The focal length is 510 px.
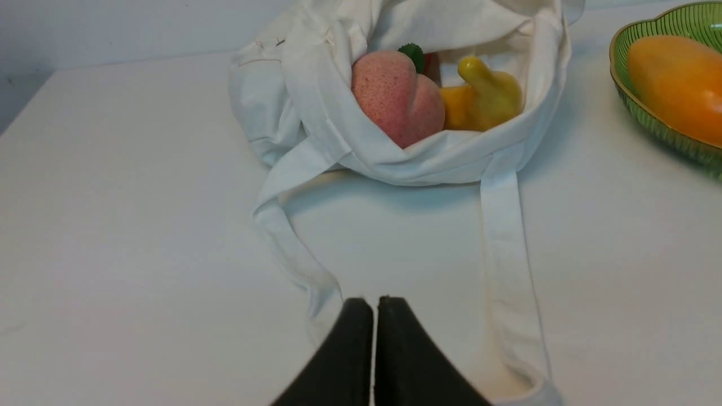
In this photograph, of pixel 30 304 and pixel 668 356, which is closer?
pixel 668 356

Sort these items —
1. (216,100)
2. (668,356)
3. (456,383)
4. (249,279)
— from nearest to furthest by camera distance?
(456,383)
(668,356)
(249,279)
(216,100)

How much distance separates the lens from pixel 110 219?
0.349m

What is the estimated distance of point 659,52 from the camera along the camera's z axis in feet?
1.151

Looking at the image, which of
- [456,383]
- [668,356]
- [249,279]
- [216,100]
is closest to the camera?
[456,383]

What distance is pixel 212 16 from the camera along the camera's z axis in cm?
50.3

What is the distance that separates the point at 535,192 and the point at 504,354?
125mm

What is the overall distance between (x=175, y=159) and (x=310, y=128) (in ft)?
0.500

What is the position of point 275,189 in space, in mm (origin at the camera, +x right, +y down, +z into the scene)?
(-56, -13, 327)

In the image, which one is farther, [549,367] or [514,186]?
[514,186]

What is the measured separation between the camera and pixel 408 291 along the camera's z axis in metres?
0.282

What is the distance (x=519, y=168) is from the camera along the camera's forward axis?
1.121ft

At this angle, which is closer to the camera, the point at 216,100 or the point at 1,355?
the point at 1,355

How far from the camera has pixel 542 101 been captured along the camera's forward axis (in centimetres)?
30.0

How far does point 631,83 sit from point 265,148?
0.878ft

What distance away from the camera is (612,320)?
0.257m

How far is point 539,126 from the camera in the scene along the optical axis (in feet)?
1.035

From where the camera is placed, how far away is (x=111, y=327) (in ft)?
0.923

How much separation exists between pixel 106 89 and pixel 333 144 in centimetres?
31.3

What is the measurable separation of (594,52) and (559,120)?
0.117 metres

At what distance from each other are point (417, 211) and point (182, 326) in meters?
0.155

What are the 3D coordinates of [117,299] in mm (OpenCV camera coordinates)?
(-142, 52, 296)

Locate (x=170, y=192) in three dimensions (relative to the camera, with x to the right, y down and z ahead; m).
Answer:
(-0.138, -0.012, 0.366)
